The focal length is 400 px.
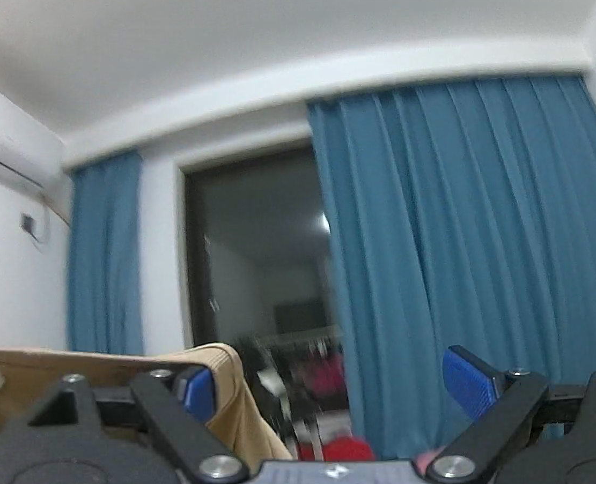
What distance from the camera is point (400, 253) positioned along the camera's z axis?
65.17 inches

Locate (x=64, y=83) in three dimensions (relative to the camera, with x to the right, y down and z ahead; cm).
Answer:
(-118.6, -79.1, 163.2)

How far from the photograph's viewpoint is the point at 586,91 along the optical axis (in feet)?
5.420

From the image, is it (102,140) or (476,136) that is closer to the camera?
(476,136)

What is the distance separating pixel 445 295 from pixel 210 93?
1.489m

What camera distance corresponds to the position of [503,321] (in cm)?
151.0

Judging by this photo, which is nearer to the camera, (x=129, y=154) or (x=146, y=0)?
(x=146, y=0)

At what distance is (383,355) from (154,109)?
1.674 m

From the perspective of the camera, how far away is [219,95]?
1.895 metres

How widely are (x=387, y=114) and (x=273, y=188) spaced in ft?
2.287

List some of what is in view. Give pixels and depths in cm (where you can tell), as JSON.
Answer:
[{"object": "dark window", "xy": [252, 252]}, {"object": "blue curtains", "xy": [483, 247], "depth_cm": 160.2}]

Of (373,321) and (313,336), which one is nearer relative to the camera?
(373,321)

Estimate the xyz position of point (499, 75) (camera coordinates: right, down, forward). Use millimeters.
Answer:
(1012, -878, 1739)

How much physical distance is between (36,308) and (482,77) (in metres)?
2.559

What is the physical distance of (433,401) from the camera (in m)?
1.472

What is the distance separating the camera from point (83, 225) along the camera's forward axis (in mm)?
2021

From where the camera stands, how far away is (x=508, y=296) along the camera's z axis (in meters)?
1.508

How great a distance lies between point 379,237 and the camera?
1686mm
